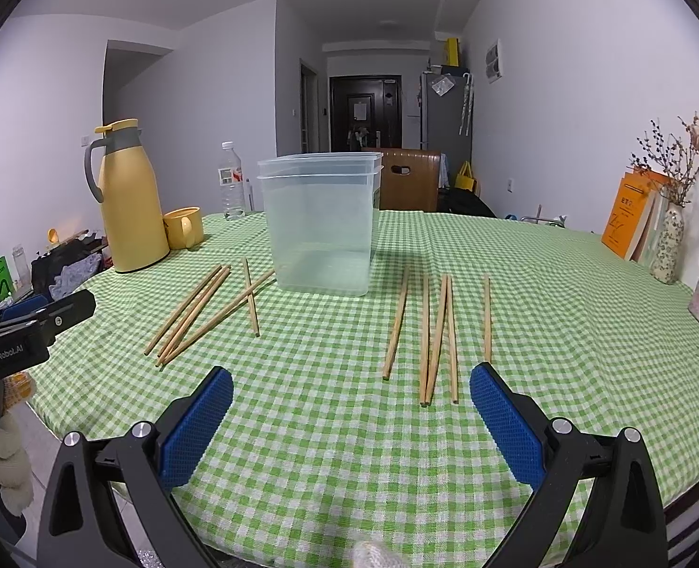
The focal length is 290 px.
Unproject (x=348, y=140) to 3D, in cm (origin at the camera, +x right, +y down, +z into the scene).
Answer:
(-1.6, -243.6, 452.2)

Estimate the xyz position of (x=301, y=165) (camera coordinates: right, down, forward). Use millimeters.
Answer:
(-56, -136, 314)

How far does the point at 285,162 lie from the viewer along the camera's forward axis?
1.037 feet

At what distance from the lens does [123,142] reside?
1.291 ft

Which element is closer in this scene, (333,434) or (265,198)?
(333,434)

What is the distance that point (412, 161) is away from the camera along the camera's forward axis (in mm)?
1332

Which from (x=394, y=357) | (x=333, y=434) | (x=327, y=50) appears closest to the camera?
(x=333, y=434)

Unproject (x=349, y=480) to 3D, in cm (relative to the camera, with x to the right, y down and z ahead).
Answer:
(0.0, 13.1, 16.3)

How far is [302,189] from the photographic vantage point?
1.079 feet

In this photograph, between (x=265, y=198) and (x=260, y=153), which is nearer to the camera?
(x=265, y=198)

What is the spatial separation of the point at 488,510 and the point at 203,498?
0.625 feet

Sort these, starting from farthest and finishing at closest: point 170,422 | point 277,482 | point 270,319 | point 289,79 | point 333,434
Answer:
point 289,79, point 270,319, point 333,434, point 277,482, point 170,422

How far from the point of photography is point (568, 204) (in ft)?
3.40

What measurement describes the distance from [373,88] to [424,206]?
3.92 meters

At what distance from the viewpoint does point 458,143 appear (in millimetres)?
2763

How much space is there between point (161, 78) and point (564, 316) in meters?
4.08

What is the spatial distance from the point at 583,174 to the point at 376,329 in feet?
4.05

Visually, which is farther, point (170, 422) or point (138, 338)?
point (138, 338)

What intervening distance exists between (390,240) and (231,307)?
347 millimetres

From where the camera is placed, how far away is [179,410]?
7.5 cm

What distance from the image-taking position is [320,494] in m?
0.15

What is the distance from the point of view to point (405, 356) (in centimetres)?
27.9

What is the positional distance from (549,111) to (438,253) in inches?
53.08
